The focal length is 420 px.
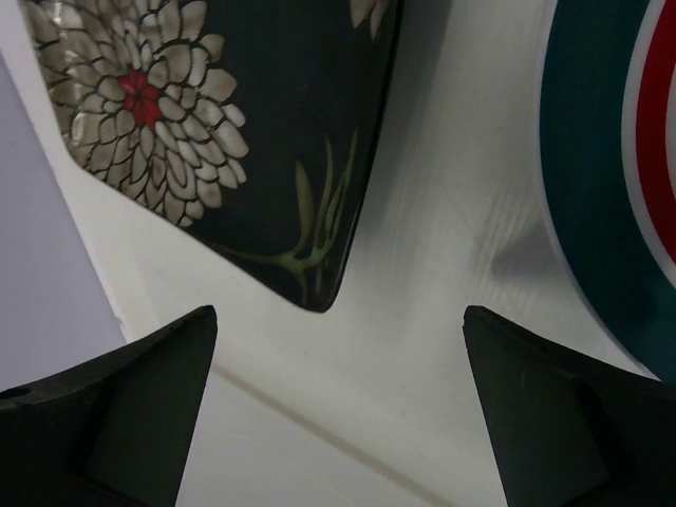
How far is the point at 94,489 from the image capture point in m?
0.08

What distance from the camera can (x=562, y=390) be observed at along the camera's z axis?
0.08 m

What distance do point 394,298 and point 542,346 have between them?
8.4cm

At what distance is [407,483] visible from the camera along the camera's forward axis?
0.814ft

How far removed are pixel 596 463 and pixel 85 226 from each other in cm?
37.9

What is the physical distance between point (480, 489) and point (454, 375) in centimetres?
7.7

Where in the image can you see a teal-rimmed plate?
(602, 190)

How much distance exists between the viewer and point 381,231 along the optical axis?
0.552 feet

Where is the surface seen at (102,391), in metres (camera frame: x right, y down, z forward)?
(-0.047, 0.027, 0.081)

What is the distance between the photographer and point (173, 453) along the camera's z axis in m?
0.11

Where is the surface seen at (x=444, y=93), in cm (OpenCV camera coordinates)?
(3.1, -5.0, 12.8)

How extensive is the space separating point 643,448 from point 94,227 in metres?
0.37

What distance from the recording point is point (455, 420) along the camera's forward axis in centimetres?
19.8

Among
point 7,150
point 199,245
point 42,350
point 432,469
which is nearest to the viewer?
point 432,469

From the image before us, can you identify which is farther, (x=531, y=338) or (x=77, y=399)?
(x=531, y=338)

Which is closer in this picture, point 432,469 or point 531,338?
point 531,338

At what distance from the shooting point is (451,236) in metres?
0.15

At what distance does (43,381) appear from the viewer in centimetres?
8.7
